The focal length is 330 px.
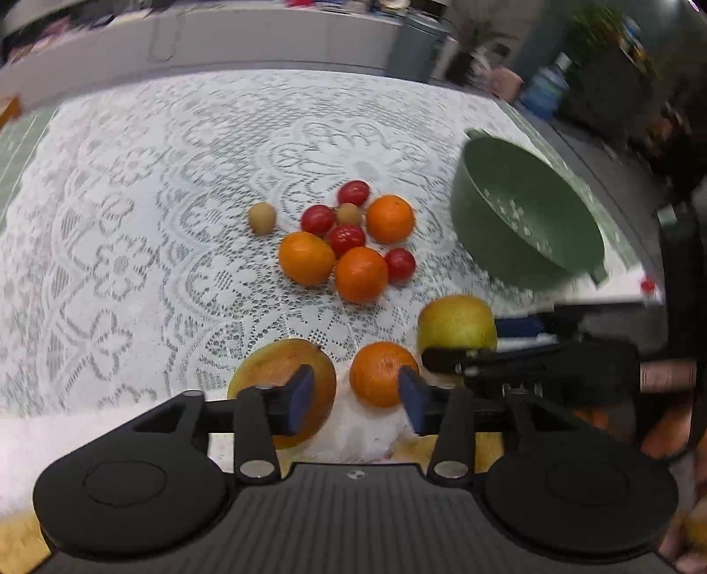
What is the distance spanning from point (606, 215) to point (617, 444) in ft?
2.244

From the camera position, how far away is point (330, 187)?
334mm

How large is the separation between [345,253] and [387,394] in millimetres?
110

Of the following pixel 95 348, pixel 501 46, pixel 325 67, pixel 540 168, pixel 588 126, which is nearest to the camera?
pixel 95 348

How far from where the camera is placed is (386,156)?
38.8cm

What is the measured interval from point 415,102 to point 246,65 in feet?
4.148

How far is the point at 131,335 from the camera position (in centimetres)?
20.6

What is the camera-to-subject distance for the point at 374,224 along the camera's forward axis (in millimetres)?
292

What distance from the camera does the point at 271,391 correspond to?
0.108 meters

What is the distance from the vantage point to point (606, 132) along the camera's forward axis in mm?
2323

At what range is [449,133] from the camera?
0.474 m

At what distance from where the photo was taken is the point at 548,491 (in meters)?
0.047

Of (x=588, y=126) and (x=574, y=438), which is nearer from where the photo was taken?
(x=574, y=438)

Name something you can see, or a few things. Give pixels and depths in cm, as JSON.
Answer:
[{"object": "orange", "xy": [382, 373], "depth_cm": 20.8}, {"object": "brownish pear", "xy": [274, 366], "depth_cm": 16.2}]

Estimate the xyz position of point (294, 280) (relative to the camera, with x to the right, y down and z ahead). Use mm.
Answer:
(-45, -11, 248)

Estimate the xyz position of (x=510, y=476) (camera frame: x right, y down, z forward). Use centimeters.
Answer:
(3.1, 3.7, 5.3)

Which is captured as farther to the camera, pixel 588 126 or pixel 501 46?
pixel 588 126

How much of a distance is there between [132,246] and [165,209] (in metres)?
0.050
